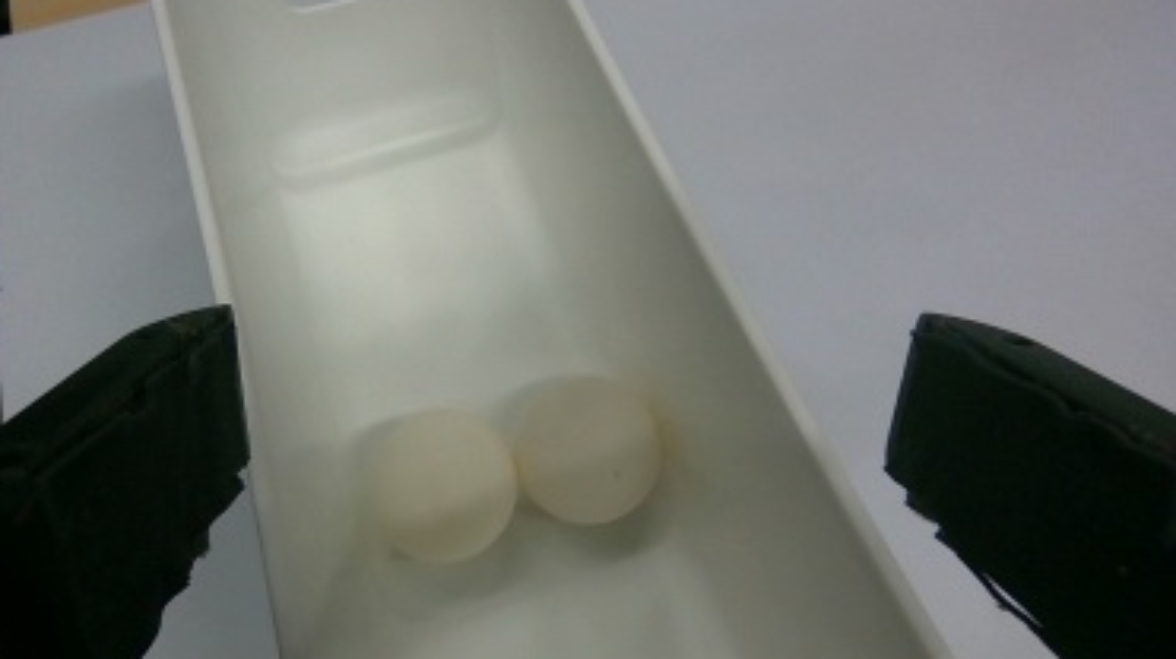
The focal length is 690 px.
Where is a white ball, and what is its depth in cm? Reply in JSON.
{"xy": [445, 479], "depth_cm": 18.3}
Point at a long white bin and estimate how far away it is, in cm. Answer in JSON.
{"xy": [461, 258], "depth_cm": 24.1}
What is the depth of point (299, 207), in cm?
24.8
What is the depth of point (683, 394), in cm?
16.7
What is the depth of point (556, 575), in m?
0.198
